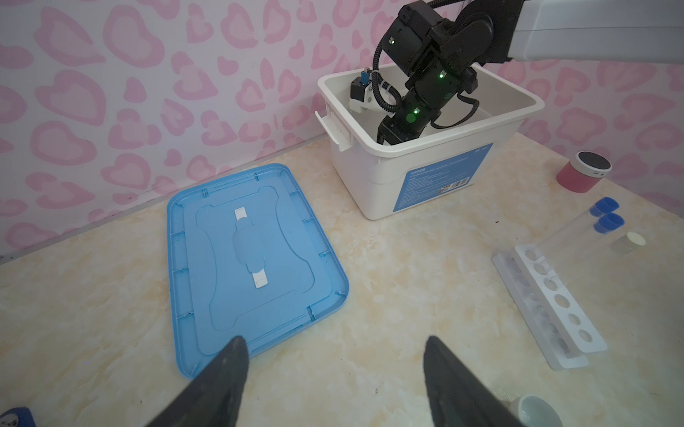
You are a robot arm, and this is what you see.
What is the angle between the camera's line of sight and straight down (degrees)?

40

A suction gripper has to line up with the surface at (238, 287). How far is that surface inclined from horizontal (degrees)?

0

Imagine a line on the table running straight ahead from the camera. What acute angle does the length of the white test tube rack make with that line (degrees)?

14

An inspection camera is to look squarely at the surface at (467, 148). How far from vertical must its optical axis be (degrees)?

85

